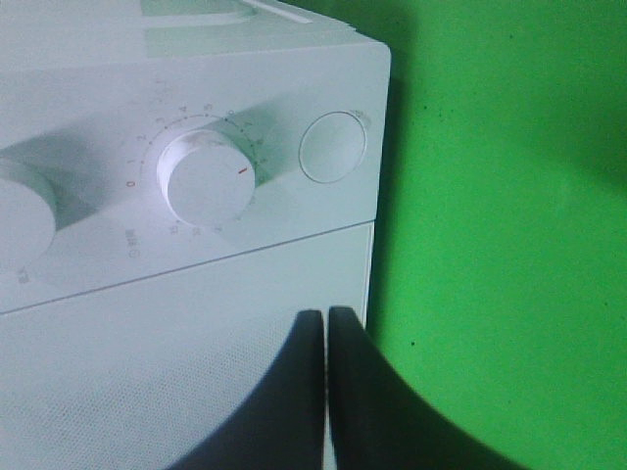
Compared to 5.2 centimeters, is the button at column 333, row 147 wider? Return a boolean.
false

